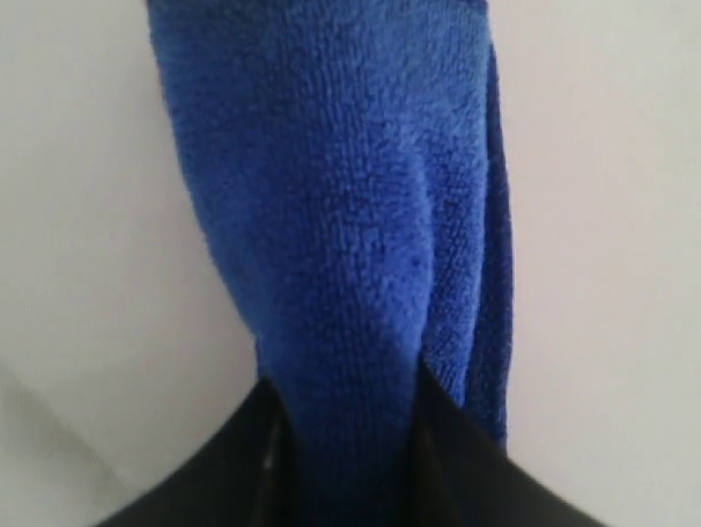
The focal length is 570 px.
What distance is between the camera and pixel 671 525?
0.526ft

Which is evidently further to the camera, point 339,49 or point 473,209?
point 473,209

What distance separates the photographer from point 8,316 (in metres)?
0.124

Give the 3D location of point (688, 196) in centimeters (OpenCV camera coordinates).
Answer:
(9.0, -1.8, 15.4)

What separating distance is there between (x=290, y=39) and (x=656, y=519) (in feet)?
0.514

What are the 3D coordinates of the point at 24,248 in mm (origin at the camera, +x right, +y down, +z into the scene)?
(-70, -3, 124)

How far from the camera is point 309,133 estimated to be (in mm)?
88

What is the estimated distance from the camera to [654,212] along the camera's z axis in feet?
0.499

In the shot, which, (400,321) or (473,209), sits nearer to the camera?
(400,321)

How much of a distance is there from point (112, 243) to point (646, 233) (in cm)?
13.3

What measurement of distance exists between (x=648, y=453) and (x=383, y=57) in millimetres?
130

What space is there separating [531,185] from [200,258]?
8.4 centimetres

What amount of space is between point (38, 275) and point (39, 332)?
0.013m

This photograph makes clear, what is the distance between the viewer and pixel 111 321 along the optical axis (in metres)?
0.128

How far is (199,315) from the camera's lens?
132 millimetres

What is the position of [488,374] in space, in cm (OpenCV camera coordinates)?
(3.4, 2.7, 14.3)

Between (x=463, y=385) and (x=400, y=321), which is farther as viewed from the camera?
(x=463, y=385)

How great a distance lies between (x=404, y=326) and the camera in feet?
0.299

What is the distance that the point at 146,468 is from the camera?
0.132m

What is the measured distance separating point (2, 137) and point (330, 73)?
0.078 meters

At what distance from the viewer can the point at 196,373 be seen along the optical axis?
0.132 meters

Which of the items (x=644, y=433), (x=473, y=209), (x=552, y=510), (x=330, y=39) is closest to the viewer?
(x=552, y=510)

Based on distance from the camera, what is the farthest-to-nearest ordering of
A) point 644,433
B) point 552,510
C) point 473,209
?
point 644,433
point 473,209
point 552,510
